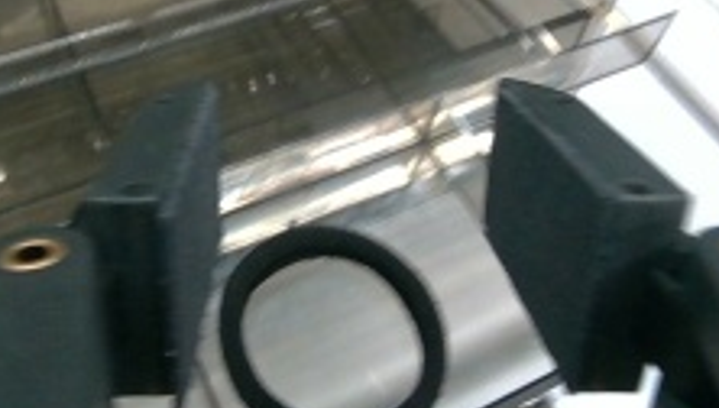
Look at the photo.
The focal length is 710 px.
**What distance separates pixel (416, 241) from the camera? In inches, please. A rough figure will do.**
approximately 10 in

**Depth reading at pixel (662, 202)? In inches, please. A rough figure will do.**
approximately 3 in

**Camera-to-pixel (160, 322) range? In inches, please. A rough figure will do.**
approximately 3 in

**Checking: how far is pixel (105, 53) from my camera right now? In inches, please. A rough figure will do.**
approximately 6 in

**How far from the camera would you say pixel (655, 205) is? In inches, please. A rough figure will do.**
approximately 3 in

**I want to know how far pixel (416, 241) is from pixel (662, 202). In inches, please. A rough figure will do.**
approximately 6 in

